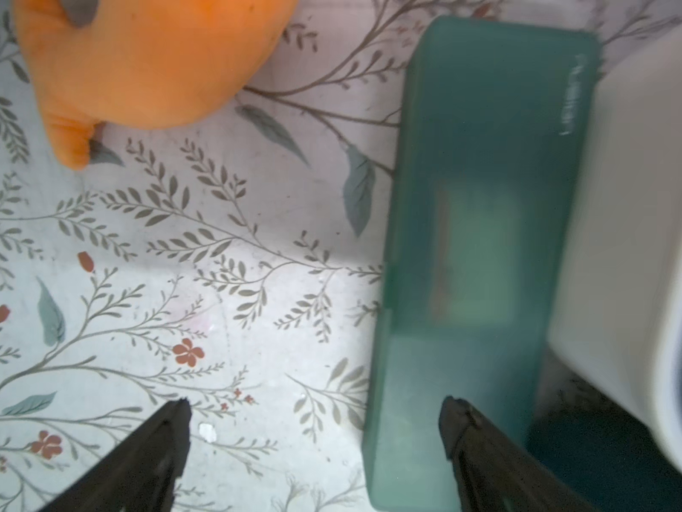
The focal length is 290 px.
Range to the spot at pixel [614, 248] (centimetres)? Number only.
9.8

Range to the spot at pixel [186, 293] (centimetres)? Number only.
13.6

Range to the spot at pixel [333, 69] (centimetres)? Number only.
12.7

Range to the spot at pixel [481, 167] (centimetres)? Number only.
11.8

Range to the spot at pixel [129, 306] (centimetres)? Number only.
13.5

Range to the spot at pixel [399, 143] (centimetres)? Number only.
13.1

